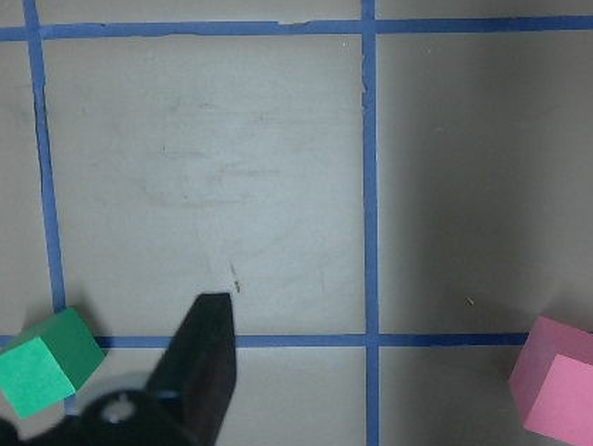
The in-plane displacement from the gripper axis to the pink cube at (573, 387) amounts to 109 mm to the right and 178 mm down.
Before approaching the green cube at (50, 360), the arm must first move 246 mm to the left and 167 mm down.
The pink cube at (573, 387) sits 328 mm from the gripper's fingertips.
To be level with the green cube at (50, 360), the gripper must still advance 260 mm.
